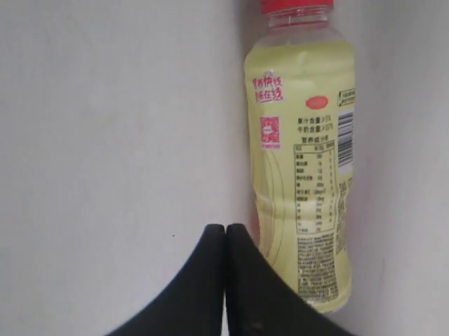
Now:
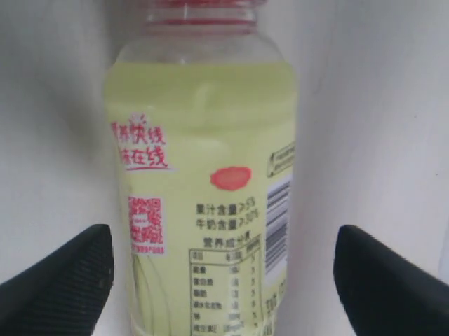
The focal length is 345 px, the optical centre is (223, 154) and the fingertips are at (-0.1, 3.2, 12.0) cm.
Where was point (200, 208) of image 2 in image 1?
[300, 120]
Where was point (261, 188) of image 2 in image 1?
[334, 111]
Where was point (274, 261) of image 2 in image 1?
[344, 161]
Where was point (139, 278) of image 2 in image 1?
[266, 164]
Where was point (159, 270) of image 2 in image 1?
[277, 158]
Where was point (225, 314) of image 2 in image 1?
[314, 183]
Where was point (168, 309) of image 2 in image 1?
[282, 180]
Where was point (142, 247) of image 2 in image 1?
[268, 145]
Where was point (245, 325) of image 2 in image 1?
[326, 192]
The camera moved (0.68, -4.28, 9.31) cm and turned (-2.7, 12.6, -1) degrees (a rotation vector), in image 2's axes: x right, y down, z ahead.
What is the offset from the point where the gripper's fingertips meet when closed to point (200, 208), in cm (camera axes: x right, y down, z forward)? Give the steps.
In image 1: (300, 120)
Lens distortion: small
Without the rotation = (300, 120) rotated by (2.7, -12.6, 1) degrees = (224, 105)
Shift in y = 105 − 208 = -103 px
Pixels from centre = 105 − 154 = -49 px
Depth = (focal length × move down − pixels from centre × move ahead) / shift = (345 × (-4.28) − (-49) × 9.31) / (-103) = (-1476.6 − (-456.19)) / (-103) = -1020.41 / (-103) = 9.9 cm
Right of the camera = (x − centre x) × depth / focal length = (200 − 223) × 9.9 / 345 = -0.7 cm
Down from the camera = (y − centre y) × depth / focal length = (208 − 154) × 9.9 / 345 = 1.5 cm
From the fingertips = (right, down, depth) − fingertips = (-0.7, 1.5, 9.9) − (-0.1, 3.2, 12.0) = (-0.6, -1.7, -2.1) cm
Between the fingers? no
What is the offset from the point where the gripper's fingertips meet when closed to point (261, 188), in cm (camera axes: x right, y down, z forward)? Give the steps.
In image 1: (334, 111)
Lens distortion: small
Without the rotation = (334, 111) rotated by (2.7, -12.6, 1) degrees = (256, 98)
Shift in y = 98 − 188 = -90 px
Pixels from centre = 98 − 154 = -56 px
Depth = (focal length × move down − pixels from centre × move ahead) / shift = (345 × (-4.28) − (-56) × 9.31) / (-90) = (-1476.6 − (-521.36)) / (-90) = -955.24 / (-90) = 10.6 cm
Right of the camera = (x − centre x) × depth / focal length = (261 − 223) × 10.6 / 345 = 1.2 cm
Down from the camera = (y − centre y) × depth / focal length = (188 − 154) × 10.6 / 345 = 1.0 cm
From the fingertips = (right, down, depth) − fingertips = (1.2, 1.0, 10.6) − (-0.1, 3.2, 12.0) = (1.3, -2.2, -1.4) cm
Between the fingers? no
